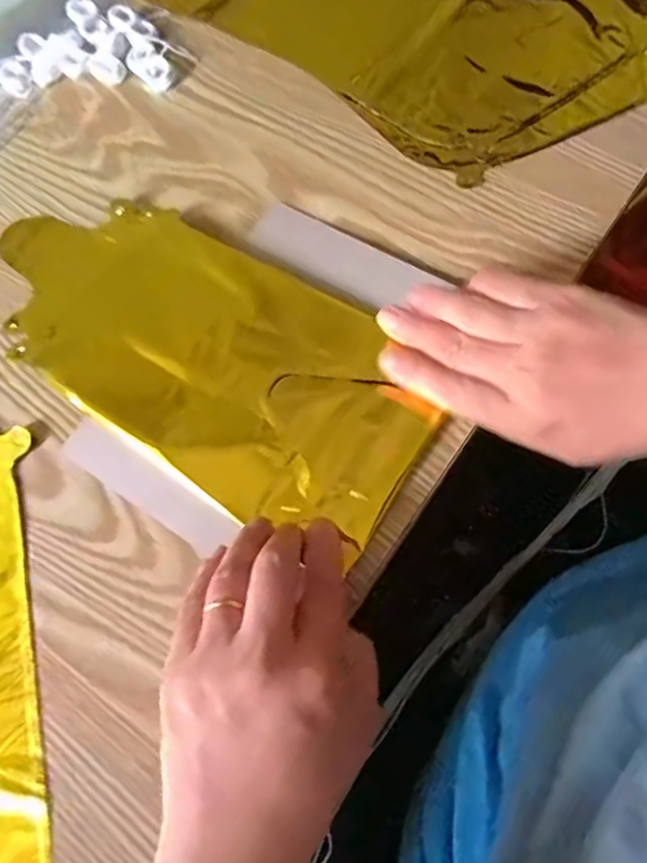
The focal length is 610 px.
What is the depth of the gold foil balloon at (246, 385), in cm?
34.5
